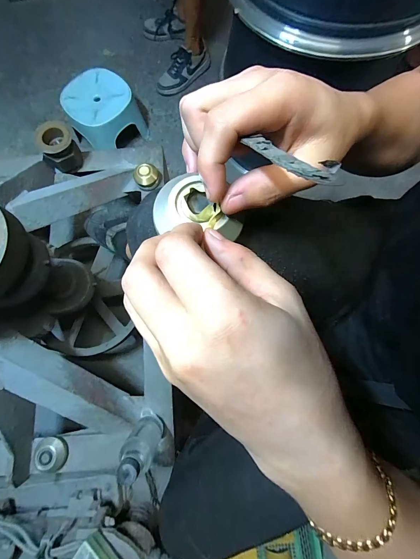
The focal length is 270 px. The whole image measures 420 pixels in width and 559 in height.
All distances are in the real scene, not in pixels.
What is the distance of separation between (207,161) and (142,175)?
54.8cm

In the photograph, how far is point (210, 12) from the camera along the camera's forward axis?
3.024ft

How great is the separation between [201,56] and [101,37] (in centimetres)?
45.5

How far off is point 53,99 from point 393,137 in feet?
4.084

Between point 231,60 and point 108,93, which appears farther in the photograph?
point 108,93

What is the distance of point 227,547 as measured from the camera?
0.394 meters

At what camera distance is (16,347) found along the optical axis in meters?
0.480

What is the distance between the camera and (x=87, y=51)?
995 mm

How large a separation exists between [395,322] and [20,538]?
2.441 feet

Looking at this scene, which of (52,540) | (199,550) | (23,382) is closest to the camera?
(199,550)

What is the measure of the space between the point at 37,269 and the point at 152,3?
4.571 feet

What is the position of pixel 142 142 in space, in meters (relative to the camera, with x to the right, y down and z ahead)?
(-0.269, -0.540, 0.982)

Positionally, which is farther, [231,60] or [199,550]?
[231,60]

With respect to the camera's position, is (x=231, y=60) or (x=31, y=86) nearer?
(x=231, y=60)

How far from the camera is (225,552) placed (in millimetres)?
393

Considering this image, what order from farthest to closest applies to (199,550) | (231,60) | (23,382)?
(231,60) > (23,382) > (199,550)

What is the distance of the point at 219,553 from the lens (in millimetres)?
391

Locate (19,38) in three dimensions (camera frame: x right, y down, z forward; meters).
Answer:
(-0.818, -1.034, 0.996)

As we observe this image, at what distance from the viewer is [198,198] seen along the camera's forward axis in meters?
0.178

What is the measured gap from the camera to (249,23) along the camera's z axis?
0.519 m

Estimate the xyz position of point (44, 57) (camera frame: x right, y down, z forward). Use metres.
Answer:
(-0.698, -0.934, 0.990)

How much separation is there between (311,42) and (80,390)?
0.815 m

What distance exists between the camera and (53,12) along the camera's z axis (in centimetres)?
98.0
